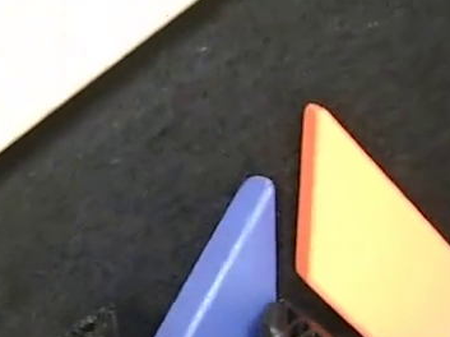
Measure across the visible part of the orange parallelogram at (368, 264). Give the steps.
Real size ≈ 2.6 cm
Edge pixels: (327, 302), (422, 215)
Apparent size = sqrt((422 - 327)^2 + (302 - 215)^2) = 129 px
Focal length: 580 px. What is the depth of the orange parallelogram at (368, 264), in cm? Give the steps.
Distance = focal length * real size / apparent size = 580 * 2.6 / 129 = 11.7 cm
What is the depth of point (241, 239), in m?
0.115
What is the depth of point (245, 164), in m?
0.114
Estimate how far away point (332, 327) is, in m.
0.129
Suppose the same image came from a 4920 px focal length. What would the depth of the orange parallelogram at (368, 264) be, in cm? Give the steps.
Distance = focal length * real size / apparent size = 4920 * 2.6 / 129 = 99.2 cm
